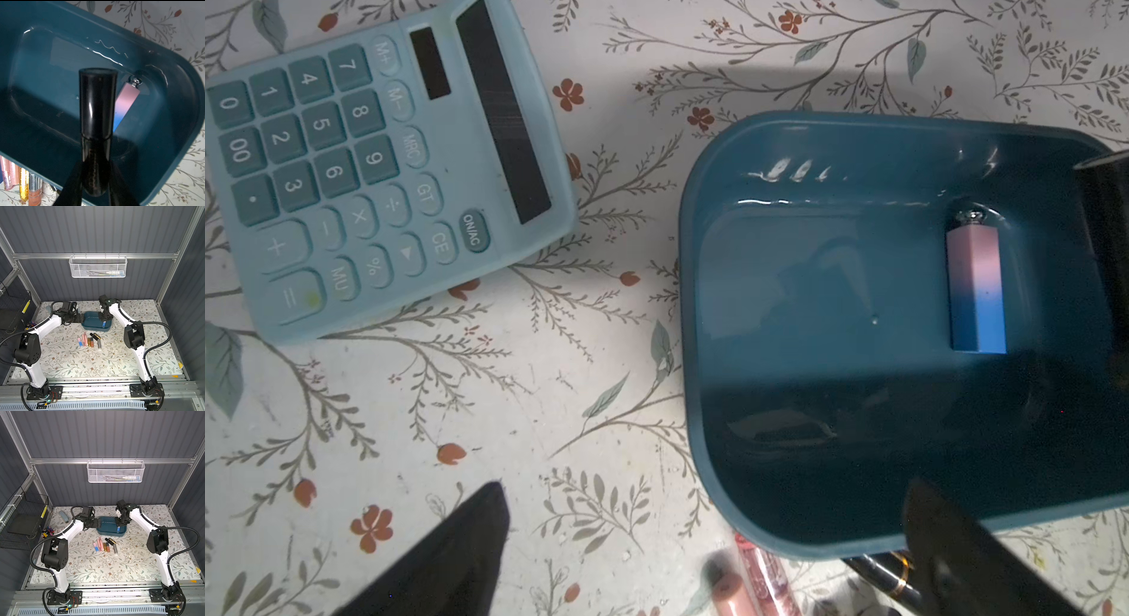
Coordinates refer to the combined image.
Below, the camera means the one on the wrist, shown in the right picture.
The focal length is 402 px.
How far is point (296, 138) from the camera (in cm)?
17.4
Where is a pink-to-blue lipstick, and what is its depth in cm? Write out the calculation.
Position in the image: (976, 286)
Endpoints: (969, 212), (978, 352)
Size in pixels = sqrt((978 - 969)**2 + (352 - 212)**2) = 140 px
Physical size ~ 7.8 cm
Depth = focal length * physical size / size in pixels = 402 * 7.8 / 140 = 22.4 cm
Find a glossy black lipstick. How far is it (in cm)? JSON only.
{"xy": [1122, 225], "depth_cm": 14.1}
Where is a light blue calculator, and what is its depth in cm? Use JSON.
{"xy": [379, 155], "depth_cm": 17.6}
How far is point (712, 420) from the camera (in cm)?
20.5
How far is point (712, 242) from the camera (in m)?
0.219
